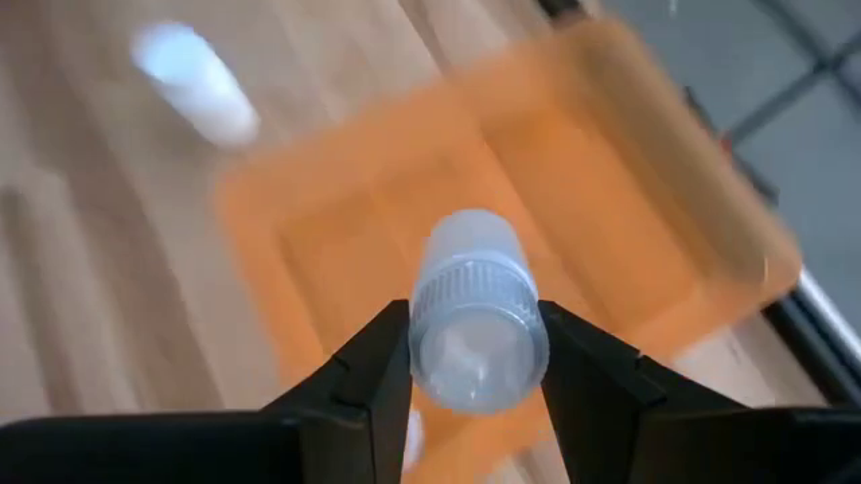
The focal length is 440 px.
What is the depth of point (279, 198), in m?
0.27
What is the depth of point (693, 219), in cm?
26.8
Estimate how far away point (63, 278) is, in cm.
27.2
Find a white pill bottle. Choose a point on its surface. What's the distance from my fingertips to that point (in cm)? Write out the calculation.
Where the fingertips would meet: at (480, 317), depth ≈ 10.9 cm
White pill bottle: at (479, 323), depth ≈ 9.5 cm
Forward = object depth - fingertip depth = 9.5 - 10.9 = -1.4 cm
Right of the fingertips ≈ -0.2 cm
Down from the fingertips ≈ -0.1 cm
Straight-line distance = √(forward² + right² + down²) = √((-1.4)² + (-0.2)² + (-0.1)²) = 1.4 cm
